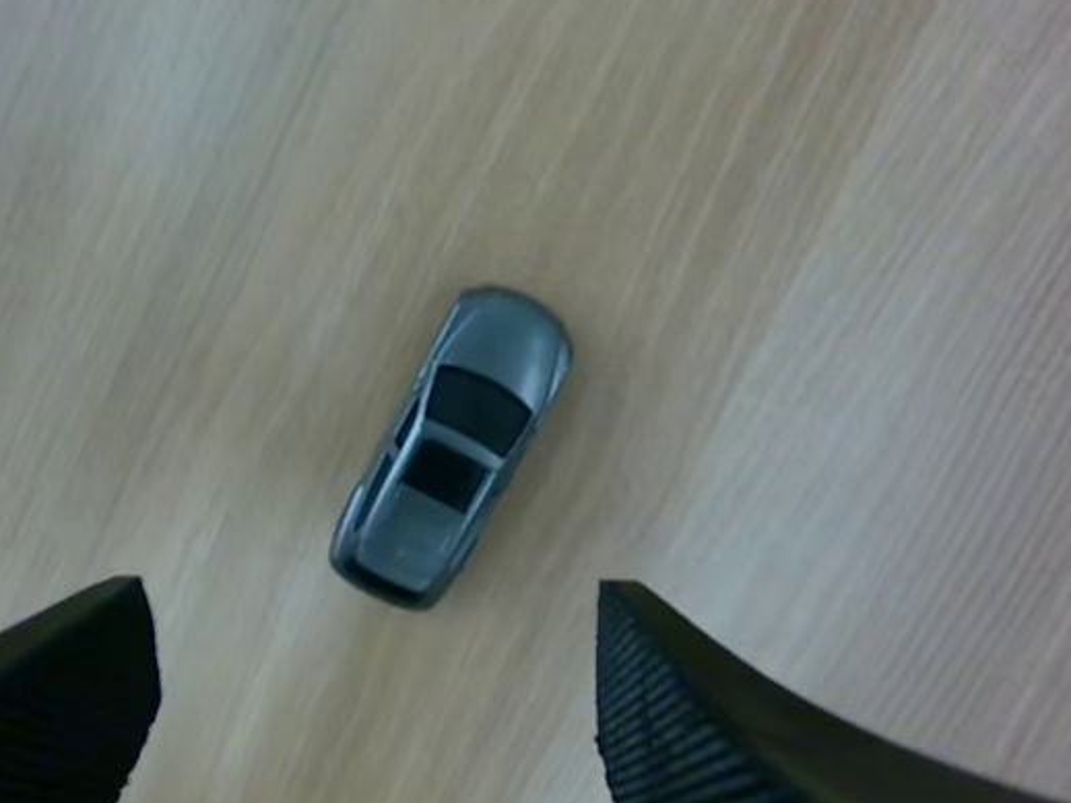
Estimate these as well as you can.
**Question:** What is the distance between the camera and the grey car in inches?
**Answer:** 6.2

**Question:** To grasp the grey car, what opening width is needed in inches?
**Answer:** 1.0

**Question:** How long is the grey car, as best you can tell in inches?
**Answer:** 2.7

